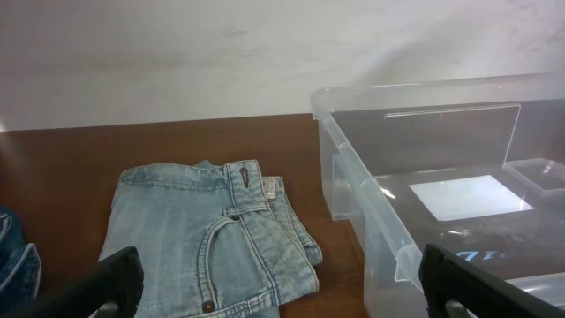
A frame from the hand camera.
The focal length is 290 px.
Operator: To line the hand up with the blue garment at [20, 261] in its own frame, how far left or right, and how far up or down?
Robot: left 234 mm, then down 121 mm
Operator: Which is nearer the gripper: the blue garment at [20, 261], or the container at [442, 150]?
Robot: blue garment
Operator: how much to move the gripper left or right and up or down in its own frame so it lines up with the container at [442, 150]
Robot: right 223 mm, then down 92 mm
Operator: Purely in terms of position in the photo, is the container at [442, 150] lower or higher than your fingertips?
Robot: higher
